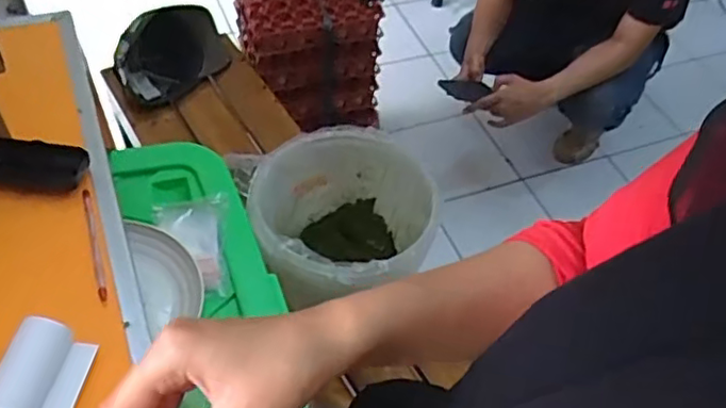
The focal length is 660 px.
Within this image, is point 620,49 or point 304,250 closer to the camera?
point 304,250

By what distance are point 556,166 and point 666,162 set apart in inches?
69.27

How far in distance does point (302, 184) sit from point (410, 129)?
106.7 cm

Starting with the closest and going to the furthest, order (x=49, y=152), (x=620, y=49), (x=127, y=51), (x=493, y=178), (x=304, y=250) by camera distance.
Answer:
(x=49, y=152) → (x=304, y=250) → (x=127, y=51) → (x=620, y=49) → (x=493, y=178)

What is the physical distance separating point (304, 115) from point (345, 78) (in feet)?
0.465

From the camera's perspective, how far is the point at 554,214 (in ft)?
6.565

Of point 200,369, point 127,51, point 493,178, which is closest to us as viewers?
point 200,369

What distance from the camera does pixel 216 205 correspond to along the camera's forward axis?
851 millimetres

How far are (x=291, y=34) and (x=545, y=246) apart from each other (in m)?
1.115

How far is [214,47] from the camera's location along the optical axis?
4.824 ft

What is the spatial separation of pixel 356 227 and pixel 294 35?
556mm

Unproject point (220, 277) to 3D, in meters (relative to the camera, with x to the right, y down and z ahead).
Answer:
(-0.171, 0.089, 0.793)

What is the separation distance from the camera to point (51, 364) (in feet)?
1.763

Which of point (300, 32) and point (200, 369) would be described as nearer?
point (200, 369)

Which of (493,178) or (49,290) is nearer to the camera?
(49,290)

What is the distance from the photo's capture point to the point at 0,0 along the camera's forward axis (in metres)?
1.434

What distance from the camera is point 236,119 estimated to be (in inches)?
52.27

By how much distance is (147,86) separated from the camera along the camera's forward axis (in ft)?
4.473

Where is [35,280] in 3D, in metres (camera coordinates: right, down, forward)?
(-0.339, 0.079, 0.683)

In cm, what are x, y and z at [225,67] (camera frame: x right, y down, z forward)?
(-30.4, -30.1, 146.5)

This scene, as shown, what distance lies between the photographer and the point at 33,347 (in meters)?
0.532

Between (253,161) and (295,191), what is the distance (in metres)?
0.177

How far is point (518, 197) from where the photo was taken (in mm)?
1948
